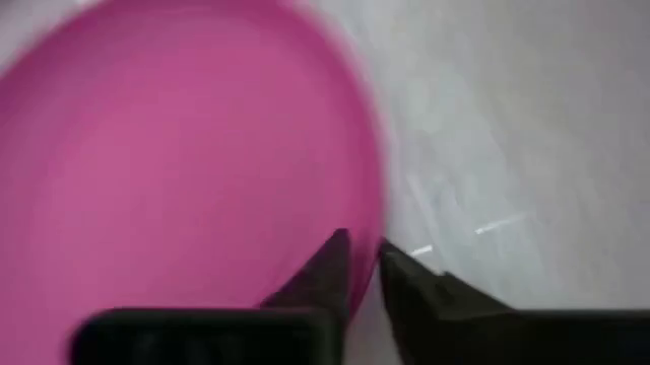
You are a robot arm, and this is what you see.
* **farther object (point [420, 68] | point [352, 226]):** Point [420, 68].
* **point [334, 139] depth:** 13.6 cm.
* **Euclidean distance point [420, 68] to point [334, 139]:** 5.4 cm.
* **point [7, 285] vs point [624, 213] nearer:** Point [624, 213].
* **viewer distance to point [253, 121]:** 14.6 cm.
